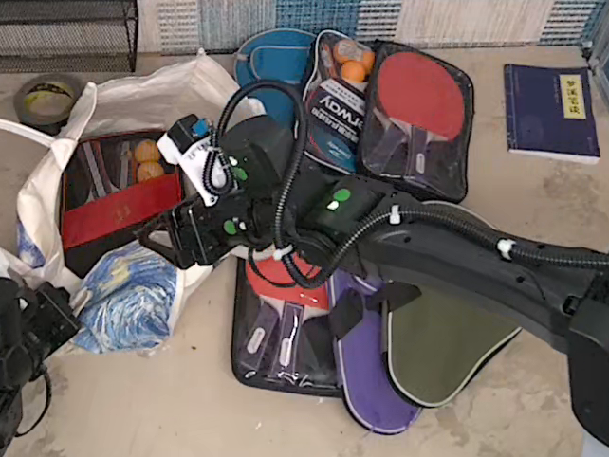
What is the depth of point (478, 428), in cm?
84.8
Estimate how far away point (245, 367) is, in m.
0.873
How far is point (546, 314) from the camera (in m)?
0.492
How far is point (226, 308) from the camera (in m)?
0.939
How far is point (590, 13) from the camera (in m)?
1.216
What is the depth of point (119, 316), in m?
0.845
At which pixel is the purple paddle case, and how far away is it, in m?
(374, 402), 0.833 m
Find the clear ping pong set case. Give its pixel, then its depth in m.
(343, 80), 1.123 m
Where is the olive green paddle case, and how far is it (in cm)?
(437, 341), 85.5 cm
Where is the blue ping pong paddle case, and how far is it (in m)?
(275, 65), 1.151 m
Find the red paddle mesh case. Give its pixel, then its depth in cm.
(417, 124), 107.1 cm
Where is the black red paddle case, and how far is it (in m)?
(113, 184), 1.029 m
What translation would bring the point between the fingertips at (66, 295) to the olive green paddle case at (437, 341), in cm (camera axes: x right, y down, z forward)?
45.2, 4.4, -4.8
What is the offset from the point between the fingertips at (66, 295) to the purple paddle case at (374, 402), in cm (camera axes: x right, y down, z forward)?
37.2, 10.8, -7.0
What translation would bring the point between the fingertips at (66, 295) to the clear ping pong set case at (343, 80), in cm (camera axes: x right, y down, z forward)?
38.3, -28.5, 22.0
